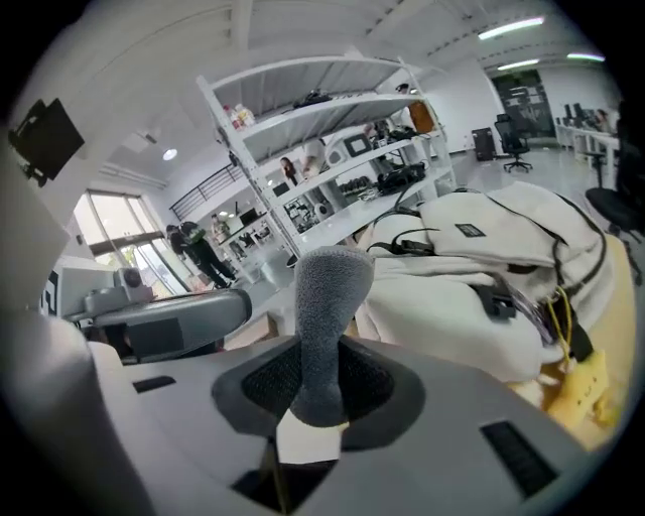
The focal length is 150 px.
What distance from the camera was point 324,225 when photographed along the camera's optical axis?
1.338 metres

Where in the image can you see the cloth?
[325, 311]

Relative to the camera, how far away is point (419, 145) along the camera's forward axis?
1545 mm

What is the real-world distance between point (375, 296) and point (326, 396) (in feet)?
0.325

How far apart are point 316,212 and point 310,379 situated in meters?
3.075

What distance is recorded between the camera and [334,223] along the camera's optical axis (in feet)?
4.063

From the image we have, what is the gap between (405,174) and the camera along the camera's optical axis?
119.5cm

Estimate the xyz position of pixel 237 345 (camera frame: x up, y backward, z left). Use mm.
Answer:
(-816, -1258, 812)

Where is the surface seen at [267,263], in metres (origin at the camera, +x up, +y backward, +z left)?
(-0.044, -2.638, 0.959)

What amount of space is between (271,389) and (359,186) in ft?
15.371

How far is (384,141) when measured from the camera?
3.325ft

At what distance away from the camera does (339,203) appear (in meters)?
2.188

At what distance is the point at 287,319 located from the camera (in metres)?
1.563

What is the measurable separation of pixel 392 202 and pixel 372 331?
1.157 meters

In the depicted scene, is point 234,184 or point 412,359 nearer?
point 412,359

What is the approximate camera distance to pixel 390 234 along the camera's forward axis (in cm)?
25.4

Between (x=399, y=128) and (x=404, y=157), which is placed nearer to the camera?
(x=399, y=128)
